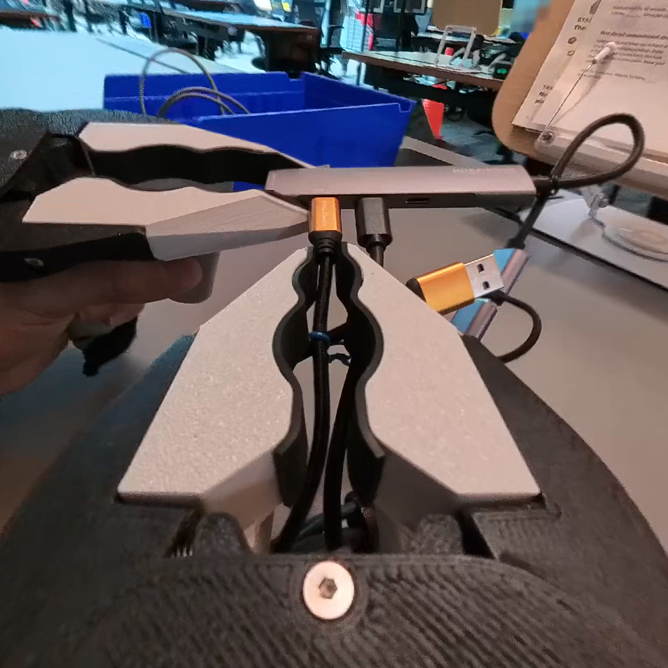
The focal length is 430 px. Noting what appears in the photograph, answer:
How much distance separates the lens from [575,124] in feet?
1.187

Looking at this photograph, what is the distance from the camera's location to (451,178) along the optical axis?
0.532 ft

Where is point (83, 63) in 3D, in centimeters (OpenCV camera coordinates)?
(-57.4, -62.9, 90.9)

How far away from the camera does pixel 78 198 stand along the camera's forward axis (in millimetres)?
146

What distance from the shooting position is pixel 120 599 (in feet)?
0.170

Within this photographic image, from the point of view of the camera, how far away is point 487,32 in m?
1.645

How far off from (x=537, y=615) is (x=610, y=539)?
0.062ft

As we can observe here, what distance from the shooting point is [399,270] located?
37.4 centimetres

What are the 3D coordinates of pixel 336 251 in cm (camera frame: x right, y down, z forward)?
(0.1, -2.9, 14.1)

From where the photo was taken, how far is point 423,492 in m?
0.069

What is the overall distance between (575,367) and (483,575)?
28.0 centimetres

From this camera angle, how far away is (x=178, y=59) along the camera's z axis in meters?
1.137

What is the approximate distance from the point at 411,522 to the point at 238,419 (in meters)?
0.034

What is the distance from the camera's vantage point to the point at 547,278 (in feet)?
1.267

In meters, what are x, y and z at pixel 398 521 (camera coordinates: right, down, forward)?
(0.011, 0.031, 0.079)
